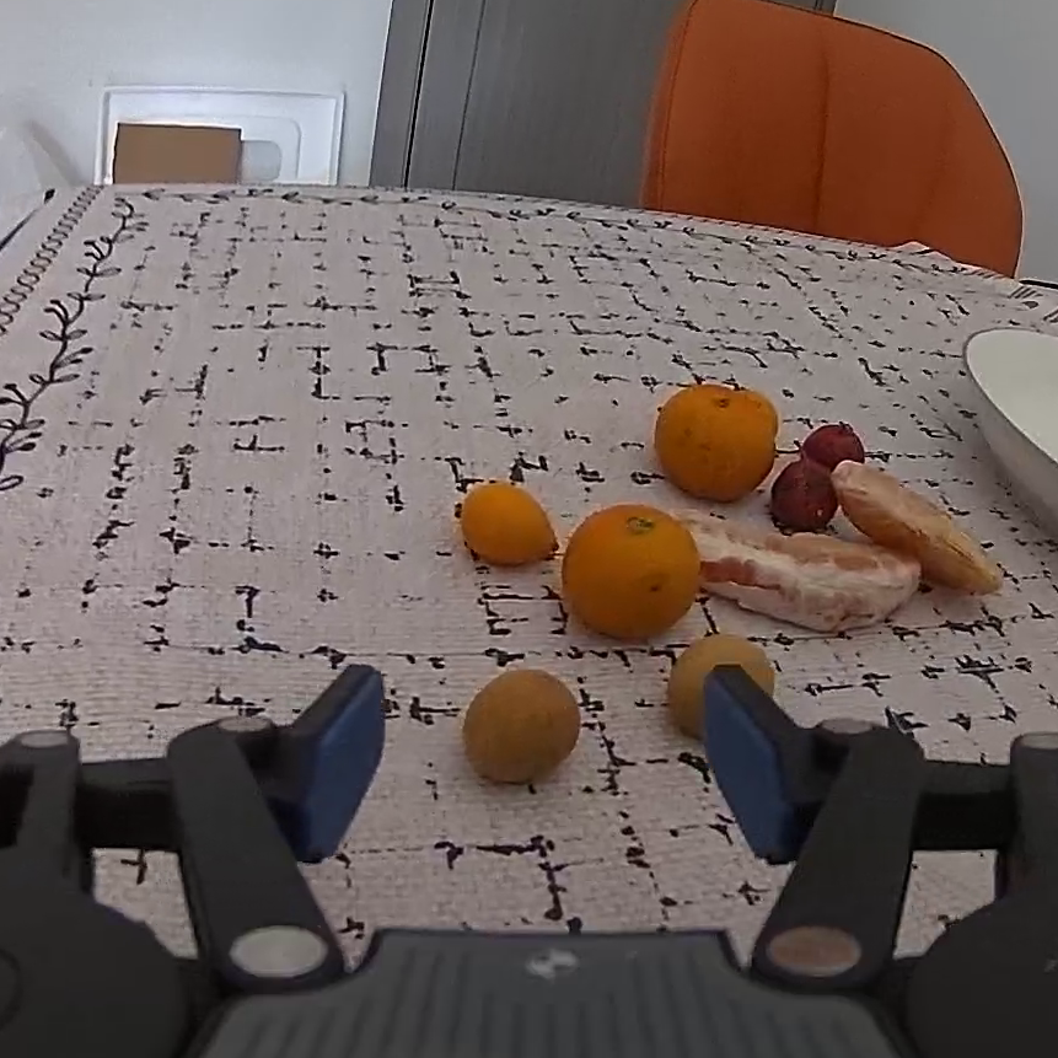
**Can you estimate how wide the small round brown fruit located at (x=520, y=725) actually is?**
2.7 centimetres

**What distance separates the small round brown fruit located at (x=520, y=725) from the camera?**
20.2 centimetres

